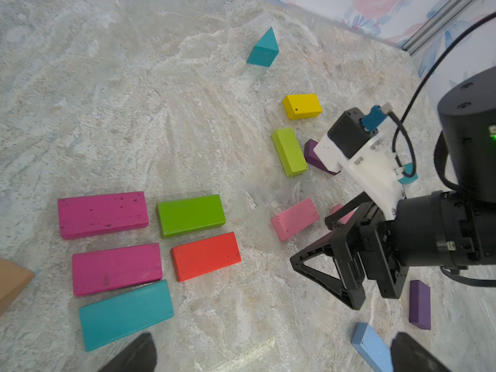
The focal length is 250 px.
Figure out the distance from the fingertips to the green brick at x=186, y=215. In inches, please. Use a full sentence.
The Euclidean distance from the gripper fingertips to the green brick at x=186, y=215 is 6.6 inches.
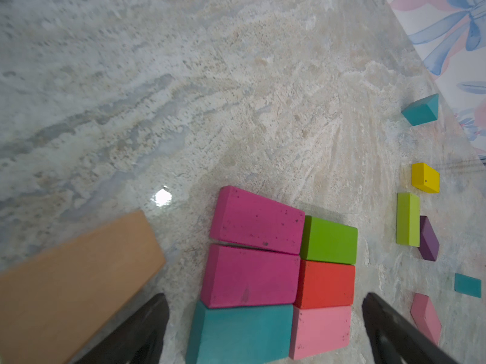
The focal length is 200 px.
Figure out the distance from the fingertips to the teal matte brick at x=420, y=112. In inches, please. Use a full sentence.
The Euclidean distance from the gripper fingertips to the teal matte brick at x=420, y=112 is 12.2 inches.
